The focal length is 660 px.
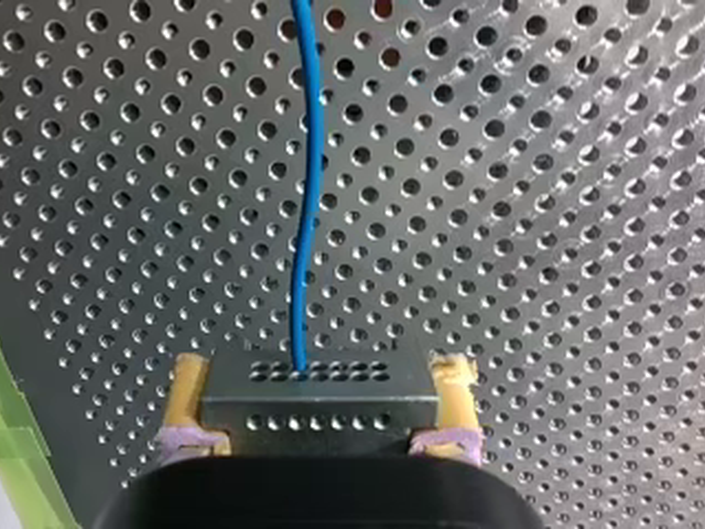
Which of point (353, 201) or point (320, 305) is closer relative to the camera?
point (353, 201)

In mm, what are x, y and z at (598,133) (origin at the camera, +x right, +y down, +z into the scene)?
(109, -58, 304)

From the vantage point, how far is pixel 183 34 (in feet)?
0.94

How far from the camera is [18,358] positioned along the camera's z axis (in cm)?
37.2

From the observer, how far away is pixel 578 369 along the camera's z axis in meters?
0.37

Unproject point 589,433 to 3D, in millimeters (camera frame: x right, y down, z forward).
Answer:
(136, 97, 390)

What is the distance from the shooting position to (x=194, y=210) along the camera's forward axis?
325 mm

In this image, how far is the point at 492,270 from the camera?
339mm

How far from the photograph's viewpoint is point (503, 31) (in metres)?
0.28

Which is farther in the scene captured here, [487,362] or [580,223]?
[487,362]

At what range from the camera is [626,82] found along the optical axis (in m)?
0.29

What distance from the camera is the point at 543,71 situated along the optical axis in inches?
11.64

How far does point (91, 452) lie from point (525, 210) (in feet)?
0.98

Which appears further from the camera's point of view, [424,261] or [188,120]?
[424,261]

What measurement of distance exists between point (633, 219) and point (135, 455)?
1.032 ft

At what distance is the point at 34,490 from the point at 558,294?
352mm

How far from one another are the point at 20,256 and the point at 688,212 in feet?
1.09
